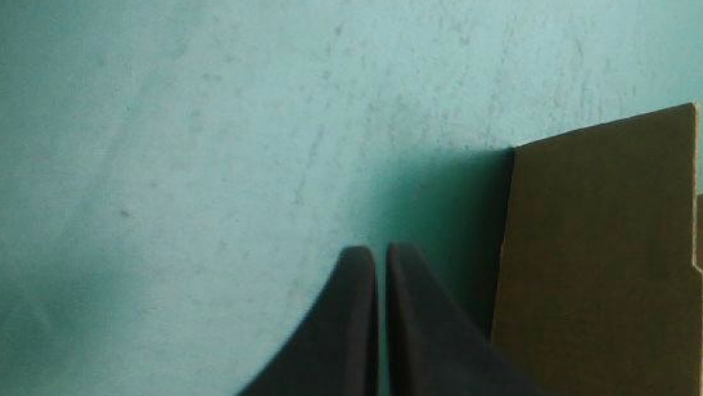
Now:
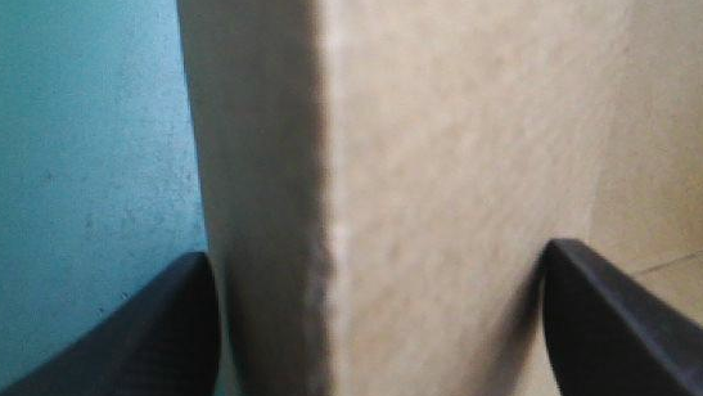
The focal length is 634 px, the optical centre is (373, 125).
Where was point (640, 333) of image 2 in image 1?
on the gripper
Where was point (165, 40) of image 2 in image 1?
[533, 63]
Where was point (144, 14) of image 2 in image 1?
[520, 25]
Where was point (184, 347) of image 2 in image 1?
on the gripper
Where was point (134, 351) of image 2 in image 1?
on the gripper
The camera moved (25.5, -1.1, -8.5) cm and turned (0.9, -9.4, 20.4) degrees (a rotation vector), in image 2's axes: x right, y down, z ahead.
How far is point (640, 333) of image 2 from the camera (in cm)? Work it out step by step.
In image 1: it moves with the camera, so can't triangulate
Estimated depth ≈ 8.4 cm
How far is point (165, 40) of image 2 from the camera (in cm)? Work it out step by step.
In image 1: (533, 63)
Lens distortion: small
Corrected for the turn = (533, 63) rotated by (-0.9, 9.4, -20.4) degrees = (614, -4)
Disparity in x = 614 - 165 = 449 px
Pixels from centre = 614 - 373 = 241 px
Depth = (focal length · move right - pixels from centre · move ahead) / disparity = (634 · 25.5 - 241 · (-8.5)) / 449 = (16167 - (-2048.5)) / 449 = 18215.5 / 449 = 40.6 cm
